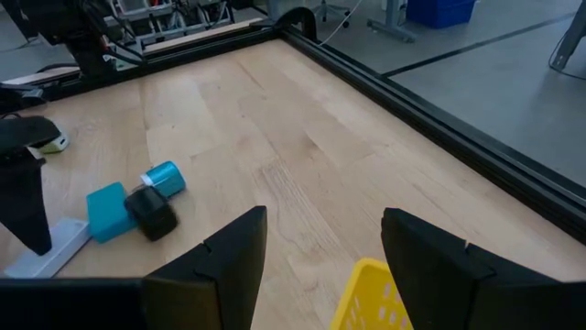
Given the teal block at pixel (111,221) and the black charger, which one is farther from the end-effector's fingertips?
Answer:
the teal block
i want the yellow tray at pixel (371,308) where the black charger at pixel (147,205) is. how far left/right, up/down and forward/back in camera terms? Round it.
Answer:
left by 18 centimeters, up by 5 centimeters, forward by 8 centimeters
